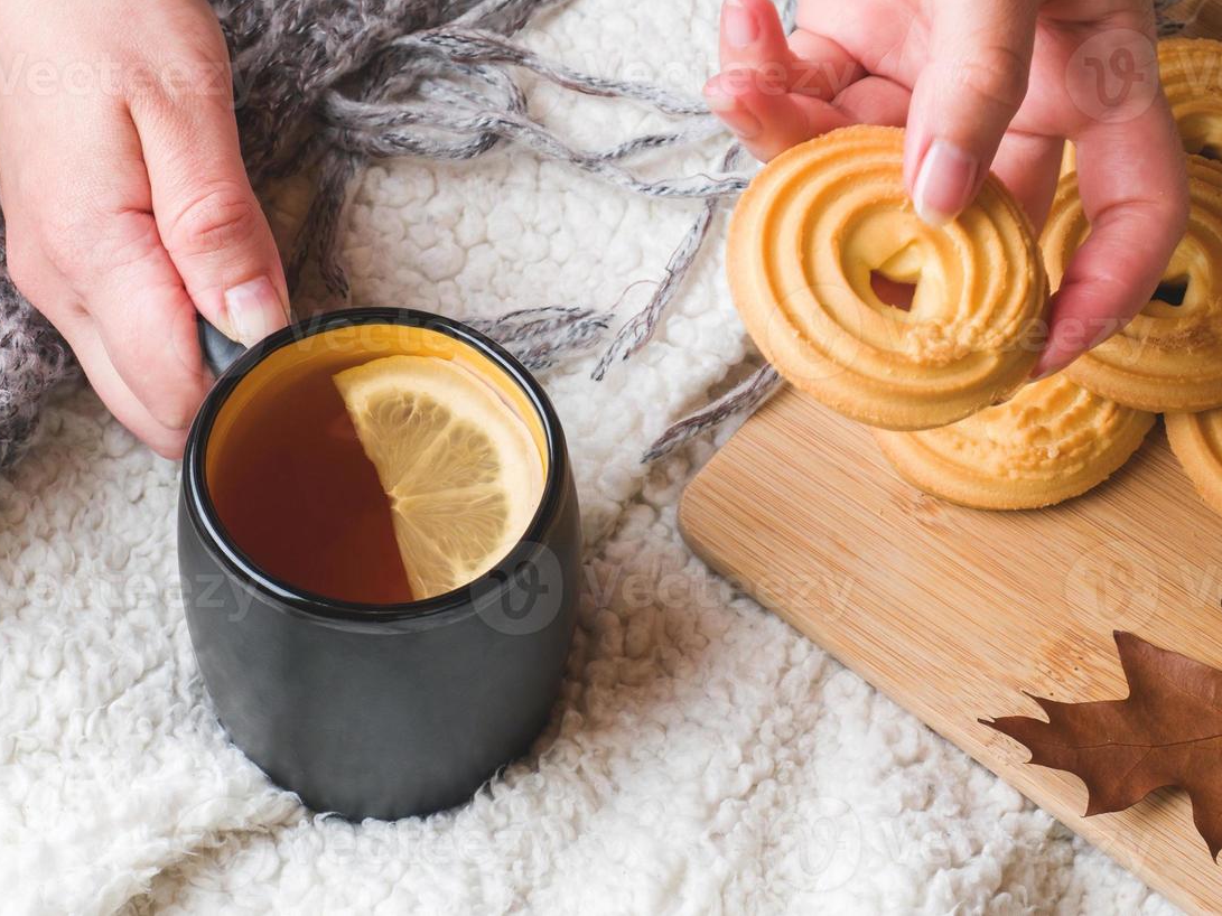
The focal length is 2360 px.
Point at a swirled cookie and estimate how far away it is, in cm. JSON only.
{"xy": [880, 245], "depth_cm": 51.5}
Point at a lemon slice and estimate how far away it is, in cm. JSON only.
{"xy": [444, 466], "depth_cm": 52.1}
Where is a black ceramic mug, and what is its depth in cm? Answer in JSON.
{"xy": [380, 660], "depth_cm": 49.7}
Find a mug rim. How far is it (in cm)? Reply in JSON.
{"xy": [357, 608], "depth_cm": 48.6}
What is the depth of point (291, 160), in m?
0.653
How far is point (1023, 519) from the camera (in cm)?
58.9
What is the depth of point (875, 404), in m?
0.502
